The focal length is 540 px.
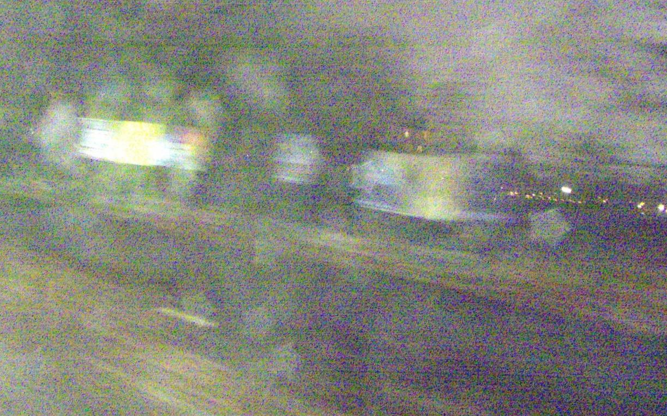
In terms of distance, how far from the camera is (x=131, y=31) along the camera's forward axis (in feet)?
18.0

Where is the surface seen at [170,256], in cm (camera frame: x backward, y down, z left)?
(-726, 64, 226)

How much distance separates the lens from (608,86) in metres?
7.68

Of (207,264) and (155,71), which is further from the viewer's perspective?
(155,71)

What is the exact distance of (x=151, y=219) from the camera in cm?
988

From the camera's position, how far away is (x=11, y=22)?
10963 millimetres

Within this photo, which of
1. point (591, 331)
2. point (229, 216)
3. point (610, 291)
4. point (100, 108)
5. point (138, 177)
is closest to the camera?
point (591, 331)

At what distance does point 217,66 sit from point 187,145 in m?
1.70

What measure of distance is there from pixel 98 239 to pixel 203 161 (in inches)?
108

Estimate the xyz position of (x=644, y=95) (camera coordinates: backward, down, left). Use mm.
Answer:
(-9495, -1808, -5081)

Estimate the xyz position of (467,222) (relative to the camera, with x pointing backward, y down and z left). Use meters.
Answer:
(-7.94, 0.19, -1.87)

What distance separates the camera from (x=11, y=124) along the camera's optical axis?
12397mm

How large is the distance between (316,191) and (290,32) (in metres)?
6.36

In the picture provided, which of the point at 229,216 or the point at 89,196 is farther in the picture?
the point at 89,196

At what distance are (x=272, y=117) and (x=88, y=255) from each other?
4.62m

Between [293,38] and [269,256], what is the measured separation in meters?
1.25

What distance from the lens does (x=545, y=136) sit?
7987 millimetres

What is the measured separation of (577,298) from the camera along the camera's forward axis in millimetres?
7099

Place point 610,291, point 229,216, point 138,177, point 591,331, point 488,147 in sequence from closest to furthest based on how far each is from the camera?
1. point 591,331
2. point 610,291
3. point 488,147
4. point 229,216
5. point 138,177

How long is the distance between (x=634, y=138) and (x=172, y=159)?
7.75 metres

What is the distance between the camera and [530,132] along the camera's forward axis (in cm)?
811

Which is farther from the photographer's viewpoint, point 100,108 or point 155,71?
point 100,108

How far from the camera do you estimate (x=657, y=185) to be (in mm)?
7225
